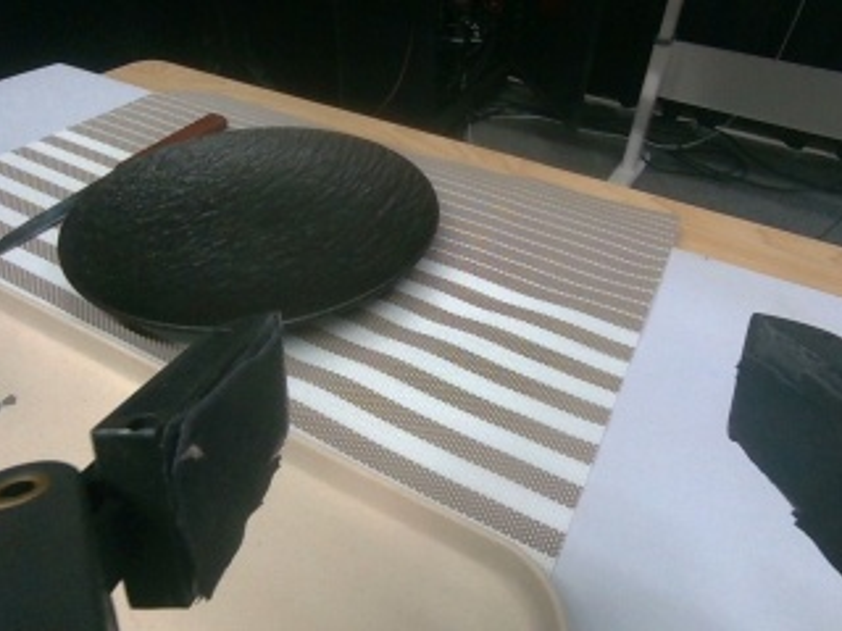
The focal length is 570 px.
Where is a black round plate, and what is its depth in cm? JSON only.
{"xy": [251, 224], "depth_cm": 34.7}
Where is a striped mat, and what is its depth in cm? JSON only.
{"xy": [488, 343], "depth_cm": 29.1}
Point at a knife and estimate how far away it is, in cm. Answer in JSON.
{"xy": [40, 227], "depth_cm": 34.4}
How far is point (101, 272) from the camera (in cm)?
29.2
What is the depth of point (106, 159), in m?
0.411
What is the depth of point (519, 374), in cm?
27.8
